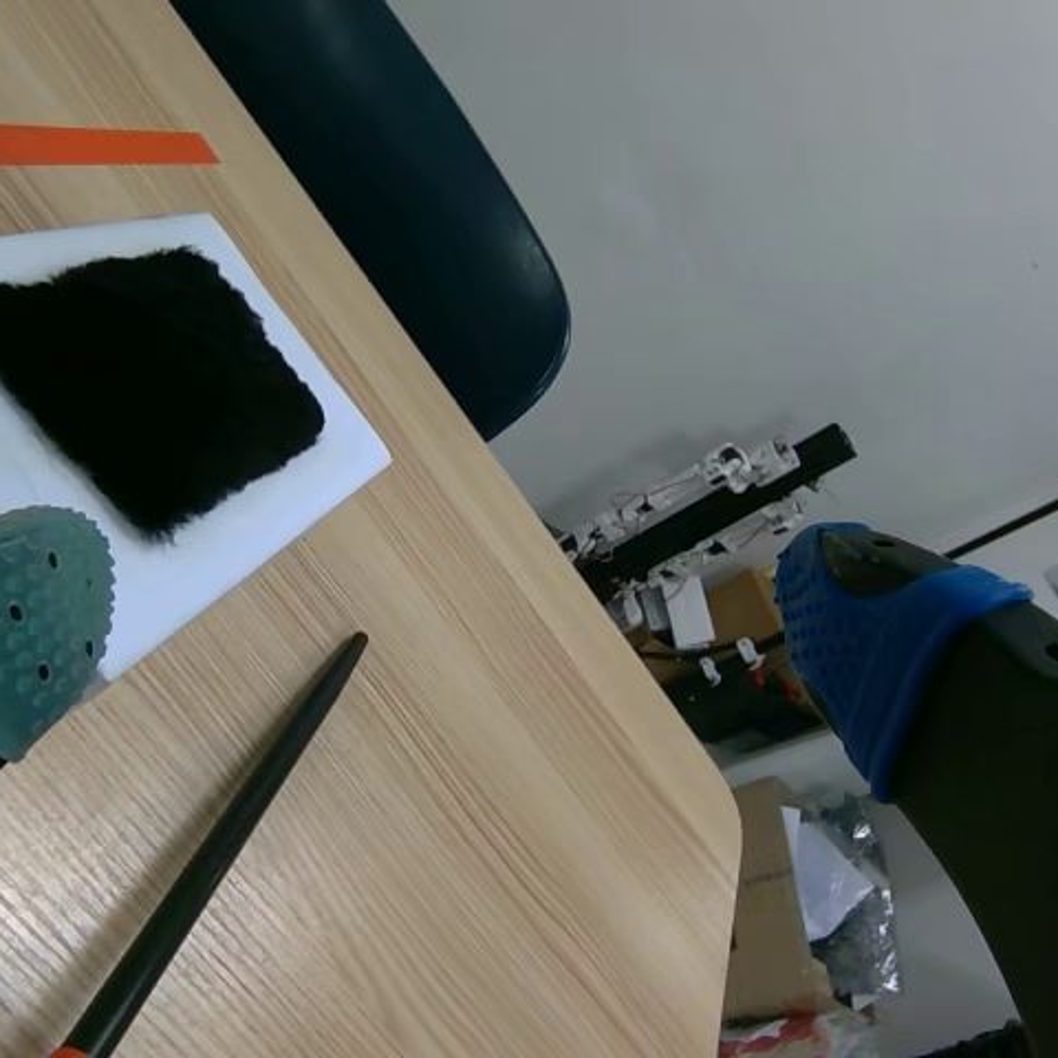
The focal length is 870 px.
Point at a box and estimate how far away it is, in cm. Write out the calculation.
Position in the image: (776, 979)
Opposite edges: (781, 781), (781, 1015)
Size in the image = 1015 - 781 = 234 px
True size ~ 53.6 cm
Distance = focal length * true size / size in the image = 870 * 53.6 / 234 = 199.3 cm
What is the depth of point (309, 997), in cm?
28.3
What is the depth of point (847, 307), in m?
1.62
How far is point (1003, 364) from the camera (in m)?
1.73
